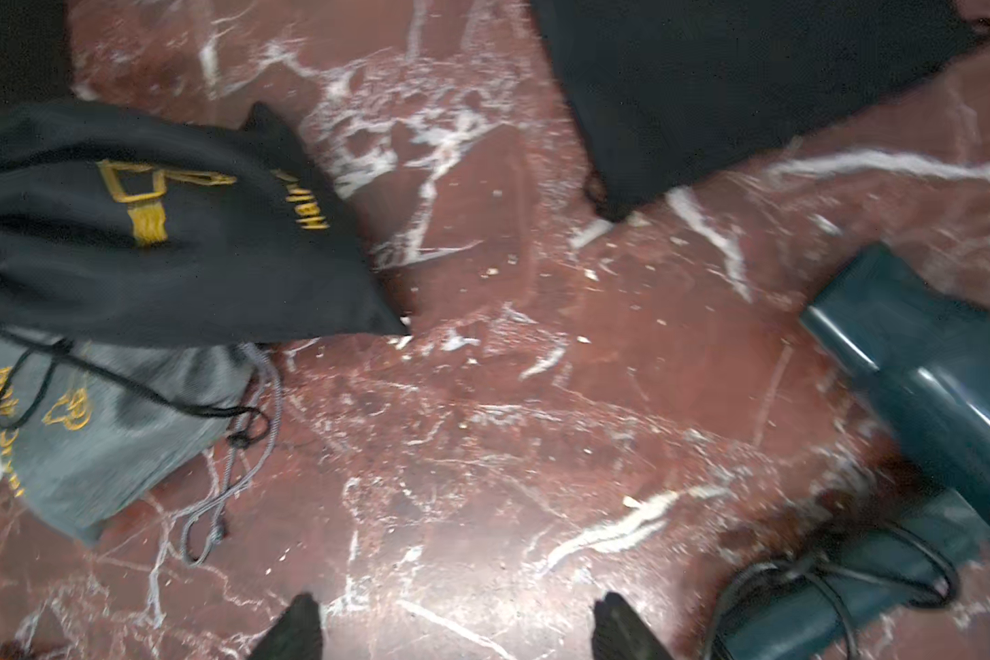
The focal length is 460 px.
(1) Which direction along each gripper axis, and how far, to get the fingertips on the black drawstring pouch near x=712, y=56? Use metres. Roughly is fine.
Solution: right: 0.16 metres; up: 0.12 metres; forward: 0.27 metres
